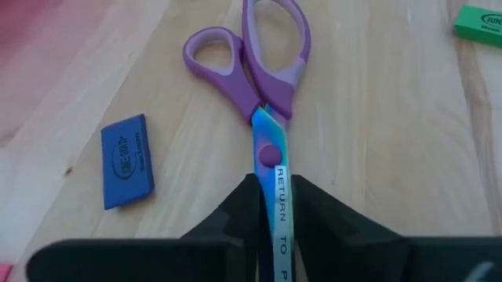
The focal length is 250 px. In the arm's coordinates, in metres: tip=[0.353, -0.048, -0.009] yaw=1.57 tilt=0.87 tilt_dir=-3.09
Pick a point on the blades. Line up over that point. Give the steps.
Blades: pixel (276, 207)
Spot straight below the gripper: (276, 187)
Gap right in the image ≈ -0.001 m
Gap up in the image ≈ -0.011 m
Image right, in the arm's axes = (cos(yaw), sin(yaw)) = (cos(1.57), sin(1.57)) = (0.001, 1.000)
Image up, in the arm's axes = (-sin(yaw), cos(yaw)) = (-1.000, 0.001)
Move = gap right × image right + gap up × image up = -0.001 × (0.001, 1.000) + (-0.011) × (-1.000, 0.001) = (0.011, -0.001) m
Goal = tip + move = (0.353, -0.048) + (0.011, -0.001) = (0.364, -0.049) m
Distance to move = √(0.011² + (-0.001)²) = 0.011 m
Lined up to begin with (within 0.02 m)? 0.011 < 0.02, so yes
